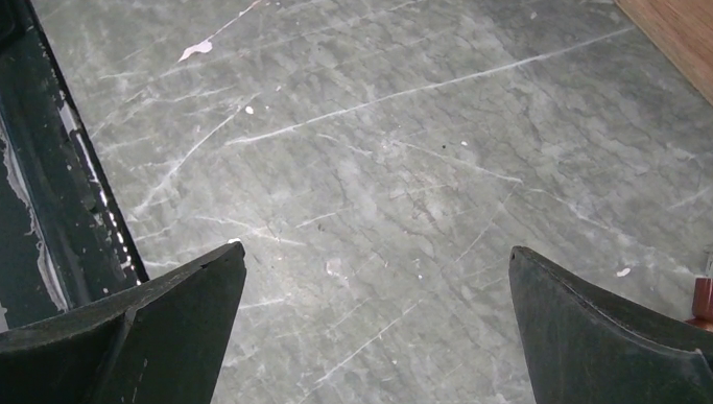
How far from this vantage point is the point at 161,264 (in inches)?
14.07

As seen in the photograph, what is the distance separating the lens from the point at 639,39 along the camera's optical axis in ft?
0.953

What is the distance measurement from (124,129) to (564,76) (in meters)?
0.355

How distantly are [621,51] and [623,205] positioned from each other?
0.351 ft

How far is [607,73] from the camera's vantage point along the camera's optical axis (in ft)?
0.956

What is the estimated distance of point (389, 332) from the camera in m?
0.295

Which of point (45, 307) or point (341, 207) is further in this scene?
point (45, 307)

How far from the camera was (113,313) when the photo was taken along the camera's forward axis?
0.091 meters

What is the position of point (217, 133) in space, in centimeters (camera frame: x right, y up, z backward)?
(-11.0, 5.5, -37.1)

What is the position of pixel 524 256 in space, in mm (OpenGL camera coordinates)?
(50, -16, -130)

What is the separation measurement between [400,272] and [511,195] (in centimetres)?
8.9

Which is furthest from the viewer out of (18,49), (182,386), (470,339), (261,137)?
(18,49)

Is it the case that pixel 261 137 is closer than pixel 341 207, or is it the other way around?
pixel 341 207

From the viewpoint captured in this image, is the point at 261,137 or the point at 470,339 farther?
the point at 261,137

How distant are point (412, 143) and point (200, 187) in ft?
0.556

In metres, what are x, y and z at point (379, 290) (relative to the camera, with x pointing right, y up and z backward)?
(0.016, -0.059, -0.303)

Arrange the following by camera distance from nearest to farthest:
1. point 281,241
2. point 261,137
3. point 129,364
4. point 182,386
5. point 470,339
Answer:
1. point 129,364
2. point 182,386
3. point 470,339
4. point 281,241
5. point 261,137

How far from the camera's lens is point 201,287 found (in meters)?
0.121

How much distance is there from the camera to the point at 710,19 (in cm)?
26.8

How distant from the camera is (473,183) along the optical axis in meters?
0.301

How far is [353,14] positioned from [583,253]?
0.812 feet

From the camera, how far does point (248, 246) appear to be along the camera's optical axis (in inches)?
13.34

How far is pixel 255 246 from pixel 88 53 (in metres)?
0.261
